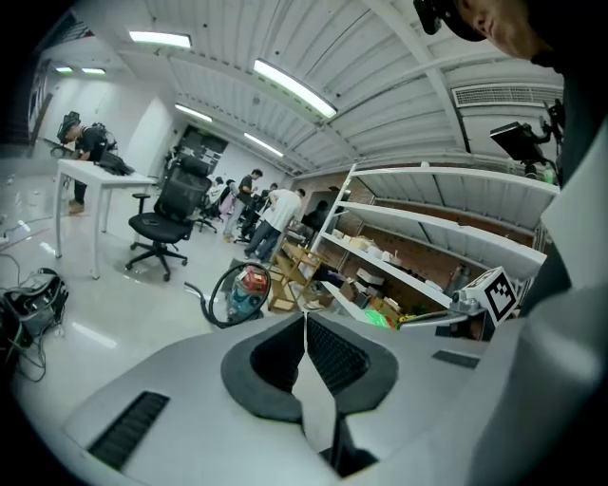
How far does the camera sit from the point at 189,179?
approximately 1268mm
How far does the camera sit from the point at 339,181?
approximately 3132mm
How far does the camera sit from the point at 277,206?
approximately 2465mm
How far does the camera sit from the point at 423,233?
approximately 1084mm
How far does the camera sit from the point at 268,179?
approximately 5592mm
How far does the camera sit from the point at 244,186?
approximately 2858mm
